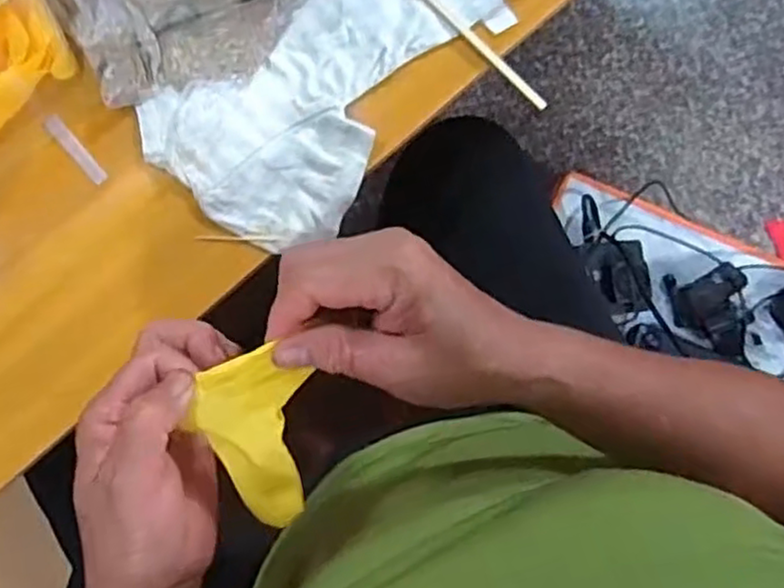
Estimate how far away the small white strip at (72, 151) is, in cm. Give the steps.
Edges: (47, 117), (104, 183)
Physical size ≈ 5.9 cm
Size in the image = √((104 - 47)² + (183 - 117)²) = 87 px
Focal length ≈ 690 px
Depth = focal length · physical size / size in the image = 690 · 5.9 / 87 = 46.8 cm
